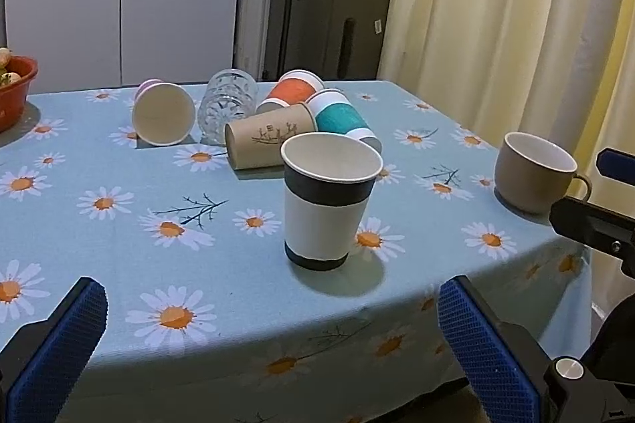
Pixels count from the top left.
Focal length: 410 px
### Which side of the frame, right or left, is free of the white ceramic cup at pixel [534, 170]?
Left.

### Suppose two copies of the white ceramic cup at pixel [534, 170] slid sideways at the same speed in opposite directions. Which way, left or right, is the one that exits the photo last going?
Left.

